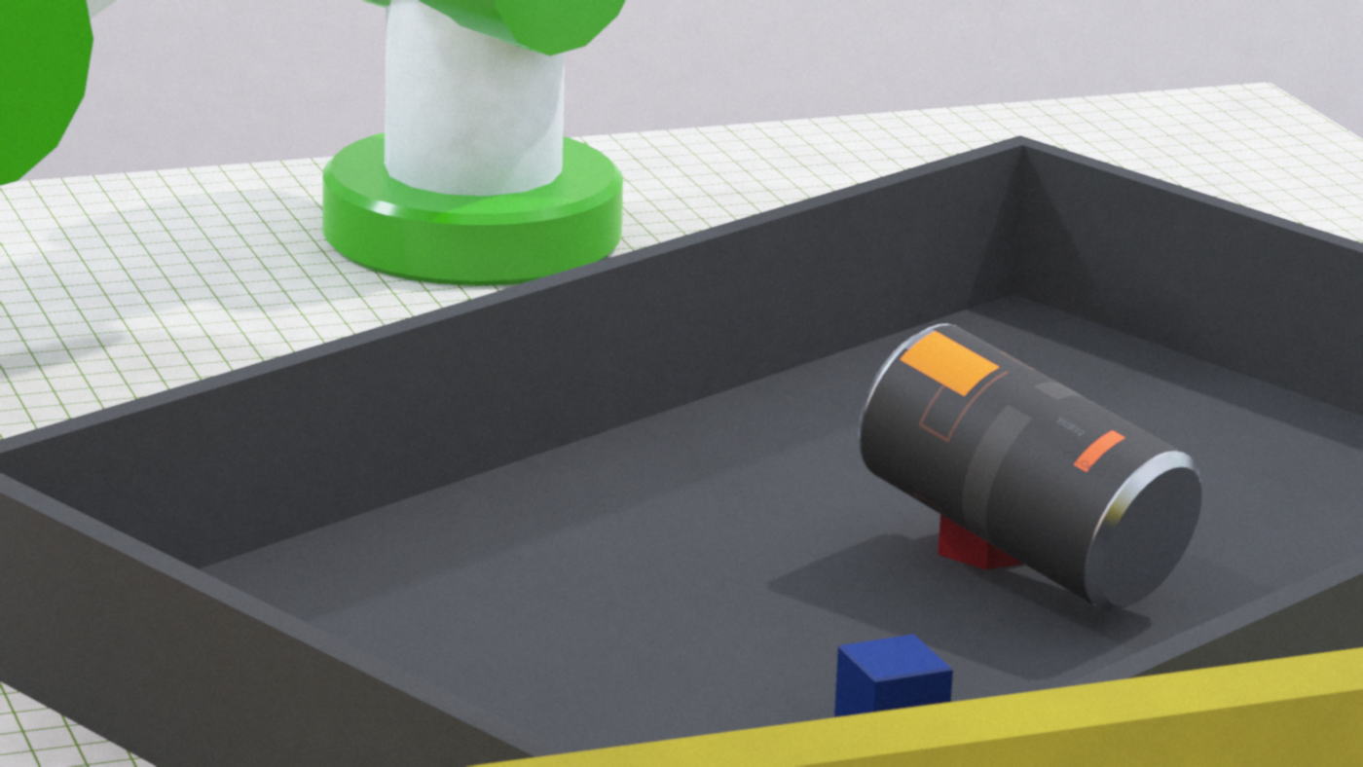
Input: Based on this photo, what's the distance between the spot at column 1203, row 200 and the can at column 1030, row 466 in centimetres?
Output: 31cm
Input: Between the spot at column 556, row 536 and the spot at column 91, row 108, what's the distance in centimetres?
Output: 277cm
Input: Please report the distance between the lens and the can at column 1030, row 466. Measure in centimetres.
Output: 151cm
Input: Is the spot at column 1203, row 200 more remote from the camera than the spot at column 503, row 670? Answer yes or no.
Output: yes
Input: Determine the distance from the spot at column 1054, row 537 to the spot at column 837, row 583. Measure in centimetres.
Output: 10cm
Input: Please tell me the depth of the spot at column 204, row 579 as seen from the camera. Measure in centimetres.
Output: 137cm
